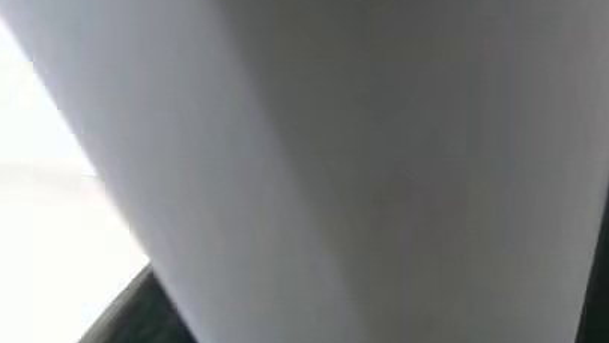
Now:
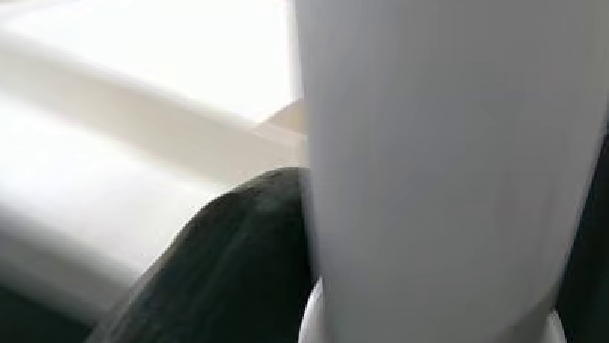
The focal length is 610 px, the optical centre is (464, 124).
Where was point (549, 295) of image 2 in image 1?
on the gripper
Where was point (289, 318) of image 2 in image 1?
on the gripper
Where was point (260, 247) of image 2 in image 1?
on the gripper
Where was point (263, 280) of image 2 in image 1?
on the gripper
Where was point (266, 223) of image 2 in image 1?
on the gripper
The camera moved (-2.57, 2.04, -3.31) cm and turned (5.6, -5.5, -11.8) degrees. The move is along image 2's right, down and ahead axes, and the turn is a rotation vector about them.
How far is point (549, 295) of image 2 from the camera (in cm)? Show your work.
Same point in image 1: it moves with the camera, so can't triangulate
Depth ≈ 7.9 cm
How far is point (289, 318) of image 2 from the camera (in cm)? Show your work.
Same point in image 1: it moves with the camera, so can't triangulate
Depth ≈ 7.6 cm
